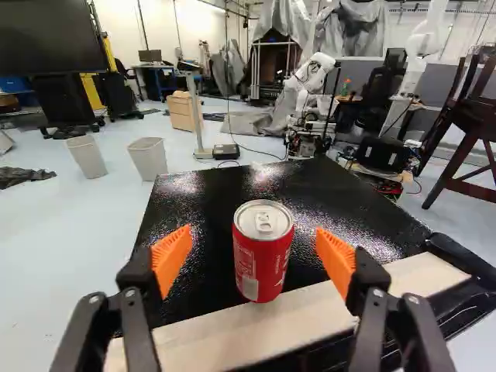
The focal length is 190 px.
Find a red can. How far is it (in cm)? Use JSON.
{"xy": [263, 260], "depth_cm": 16.4}
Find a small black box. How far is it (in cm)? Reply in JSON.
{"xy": [225, 151], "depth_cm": 247.6}
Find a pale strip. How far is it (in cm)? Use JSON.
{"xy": [182, 344], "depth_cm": 17.6}
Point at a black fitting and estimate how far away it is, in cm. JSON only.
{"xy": [464, 258], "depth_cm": 24.4}
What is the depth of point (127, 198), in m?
1.694
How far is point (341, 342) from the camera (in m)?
0.189
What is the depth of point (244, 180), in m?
0.433
